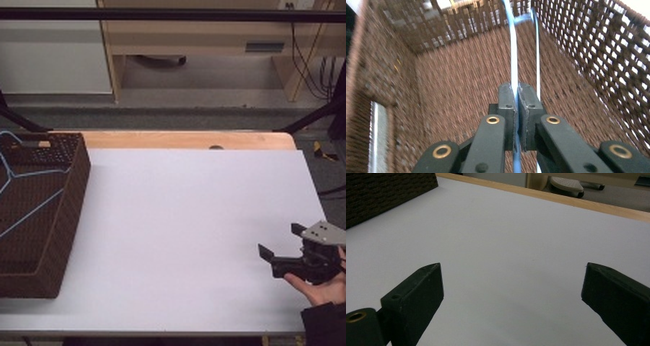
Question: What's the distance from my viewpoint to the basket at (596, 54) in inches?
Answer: 8.0

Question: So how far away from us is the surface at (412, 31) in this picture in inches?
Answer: 10.2

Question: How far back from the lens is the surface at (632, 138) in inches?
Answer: 7.6

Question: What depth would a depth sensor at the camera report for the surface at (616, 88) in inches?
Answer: 7.6

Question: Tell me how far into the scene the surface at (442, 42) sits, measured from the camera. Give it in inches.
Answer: 11.6

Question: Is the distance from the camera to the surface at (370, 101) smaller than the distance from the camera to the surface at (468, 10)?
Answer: Yes

